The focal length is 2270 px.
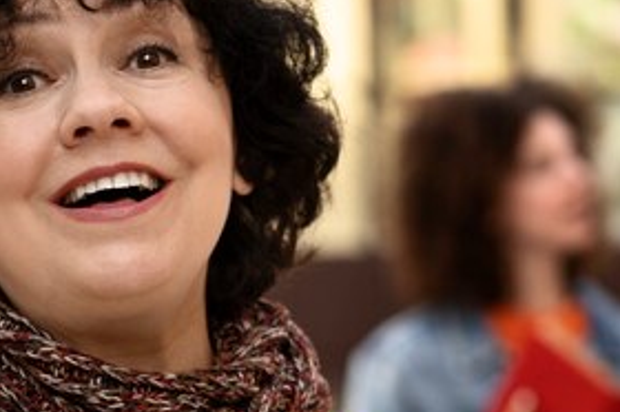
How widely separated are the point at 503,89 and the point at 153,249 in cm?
249

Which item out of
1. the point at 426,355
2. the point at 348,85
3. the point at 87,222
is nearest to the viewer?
the point at 87,222

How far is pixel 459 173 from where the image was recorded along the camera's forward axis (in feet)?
14.4

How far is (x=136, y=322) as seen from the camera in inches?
82.5

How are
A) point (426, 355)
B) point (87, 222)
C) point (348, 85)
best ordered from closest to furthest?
point (87, 222), point (426, 355), point (348, 85)

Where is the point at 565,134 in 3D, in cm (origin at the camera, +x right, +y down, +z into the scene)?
(50, -14, 445)

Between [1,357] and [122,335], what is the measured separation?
0.12 metres

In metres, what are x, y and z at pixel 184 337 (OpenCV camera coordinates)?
(-0.12, 0.13, 2.19)

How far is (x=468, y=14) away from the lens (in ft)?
31.2

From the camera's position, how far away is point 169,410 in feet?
6.77

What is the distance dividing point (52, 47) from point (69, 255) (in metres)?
0.19

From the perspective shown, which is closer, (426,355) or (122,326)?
(122,326)

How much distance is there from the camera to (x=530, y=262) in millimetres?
4352

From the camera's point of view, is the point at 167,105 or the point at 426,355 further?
the point at 426,355

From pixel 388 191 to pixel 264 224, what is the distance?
2299 mm

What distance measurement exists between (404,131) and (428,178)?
0.17 meters

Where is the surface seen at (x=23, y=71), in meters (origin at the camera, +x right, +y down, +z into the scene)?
(-0.26, -0.12, 2.07)

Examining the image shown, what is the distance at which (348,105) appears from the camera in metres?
9.28

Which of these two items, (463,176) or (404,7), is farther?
(404,7)

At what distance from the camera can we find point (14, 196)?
6.70ft

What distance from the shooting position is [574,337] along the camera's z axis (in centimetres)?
435

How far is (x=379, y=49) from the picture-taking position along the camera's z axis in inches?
373

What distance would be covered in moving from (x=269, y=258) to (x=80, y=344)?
1.06 ft
